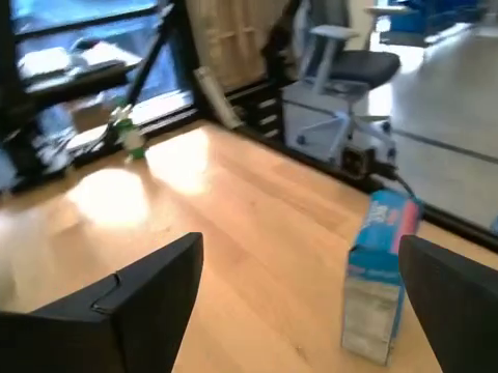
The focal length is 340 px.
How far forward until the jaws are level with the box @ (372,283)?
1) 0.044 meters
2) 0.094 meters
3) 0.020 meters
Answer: 2) 0.094 meters
